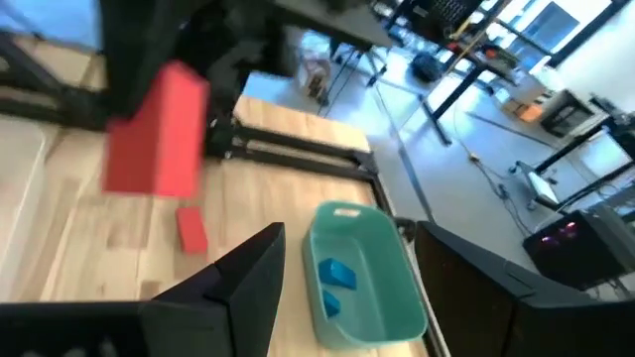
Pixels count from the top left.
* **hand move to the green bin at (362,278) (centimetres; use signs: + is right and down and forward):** (5, 28, 34)
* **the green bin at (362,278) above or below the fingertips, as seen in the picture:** below
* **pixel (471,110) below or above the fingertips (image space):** above
